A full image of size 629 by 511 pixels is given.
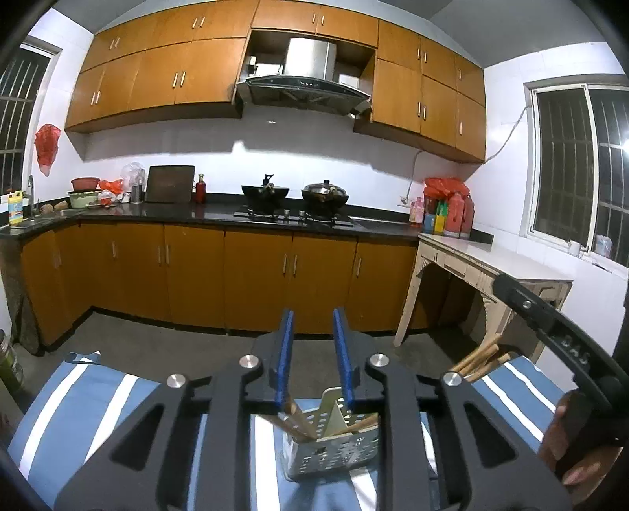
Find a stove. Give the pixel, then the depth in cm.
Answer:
(295, 218), 146.5 cm

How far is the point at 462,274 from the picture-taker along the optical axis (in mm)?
1010

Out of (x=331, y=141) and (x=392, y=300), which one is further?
(x=331, y=141)

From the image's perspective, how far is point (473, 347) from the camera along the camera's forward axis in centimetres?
156.7

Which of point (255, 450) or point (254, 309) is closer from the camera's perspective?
point (255, 450)

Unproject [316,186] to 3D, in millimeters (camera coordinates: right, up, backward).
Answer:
(18, 467, -1555)

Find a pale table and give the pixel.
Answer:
[495,260]

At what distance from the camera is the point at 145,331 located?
1297 mm

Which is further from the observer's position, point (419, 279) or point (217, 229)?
point (419, 279)

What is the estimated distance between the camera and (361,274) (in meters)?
1.495

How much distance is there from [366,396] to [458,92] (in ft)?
7.539

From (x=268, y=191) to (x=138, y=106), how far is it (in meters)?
1.212

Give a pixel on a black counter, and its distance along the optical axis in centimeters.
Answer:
[220,214], 138.7 centimeters

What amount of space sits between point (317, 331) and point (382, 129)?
1522 millimetres

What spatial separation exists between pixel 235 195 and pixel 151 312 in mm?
1078

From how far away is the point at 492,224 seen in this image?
62.72 inches

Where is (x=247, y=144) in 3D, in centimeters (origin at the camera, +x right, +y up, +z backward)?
(-51.6, 87.0, -168.3)

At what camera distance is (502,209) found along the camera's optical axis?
147.7 centimetres

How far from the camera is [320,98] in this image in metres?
1.409

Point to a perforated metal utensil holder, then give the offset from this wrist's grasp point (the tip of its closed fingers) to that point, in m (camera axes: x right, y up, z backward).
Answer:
(332, 448), offset (0.020, -0.172, -0.069)

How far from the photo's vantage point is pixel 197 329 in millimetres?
1485
